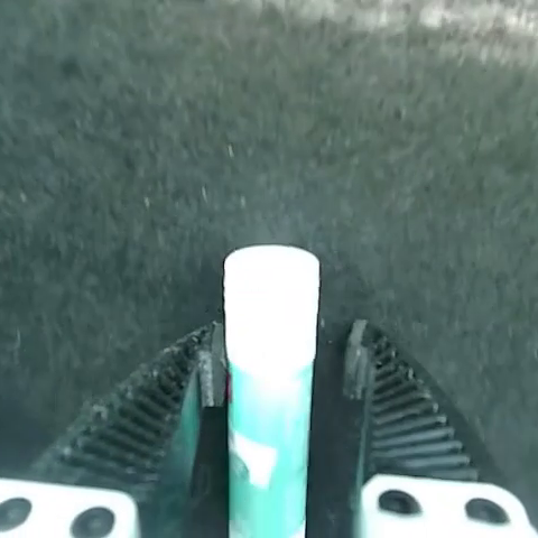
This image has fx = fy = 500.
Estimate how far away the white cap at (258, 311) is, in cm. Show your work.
Actual size ≈ 2.1 cm
Opposite edges: (224, 311), (317, 311)
Size in the image = 317 - 224 = 93 px
Distance from the camera = focal length × actual size / size in the image = 500 × 2.1 / 93 = 11.3 cm
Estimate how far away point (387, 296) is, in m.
0.126
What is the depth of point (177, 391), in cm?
10.8
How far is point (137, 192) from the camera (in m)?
0.116
